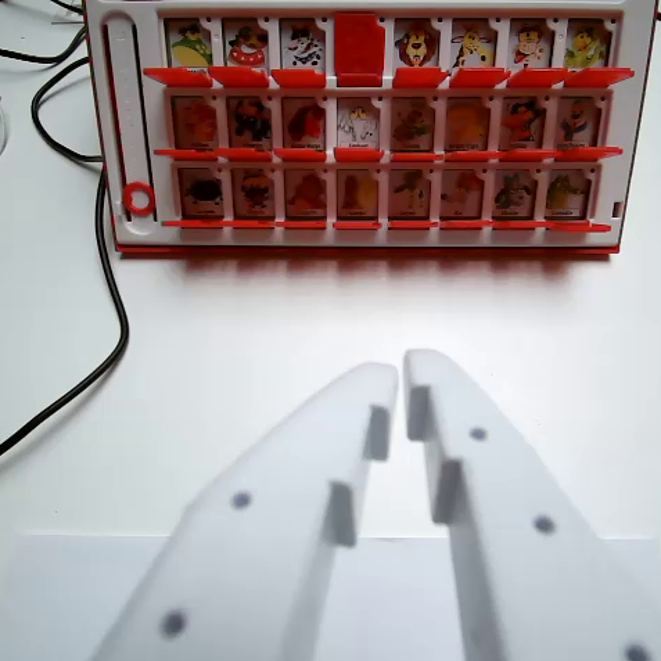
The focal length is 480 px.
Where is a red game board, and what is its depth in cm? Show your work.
Location: (367, 133)
Edge pixels: (100, 126), (638, 126)
Span in the image = 638 - 100 = 538 px
Real span ≈ 30.5 cm
Distance = focal length * real span / span in the image = 480 * 30.5 / 538 = 27.2 cm
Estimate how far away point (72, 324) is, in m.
0.273
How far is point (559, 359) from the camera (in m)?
0.264
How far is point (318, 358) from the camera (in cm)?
26.4
